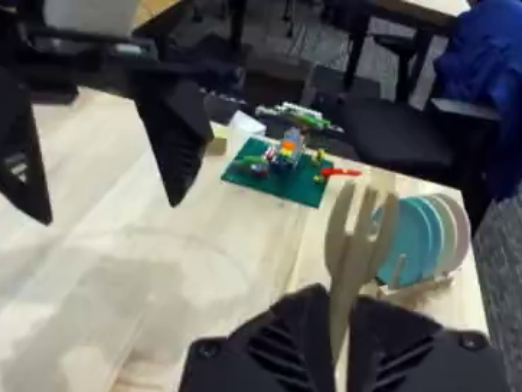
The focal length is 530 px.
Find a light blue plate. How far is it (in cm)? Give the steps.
Pixel: (411, 244)
Endpoints: (398, 283), (421, 210)
Apparent span = sqrt((421 - 398)^2 + (283 - 210)^2) = 77 px
Real span ≈ 9.9 cm
Distance = focal length * real span / apparent span = 530 * 9.9 / 77 = 68.1 cm
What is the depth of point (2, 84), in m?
0.33
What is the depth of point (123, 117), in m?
0.88
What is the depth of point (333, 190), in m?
0.87
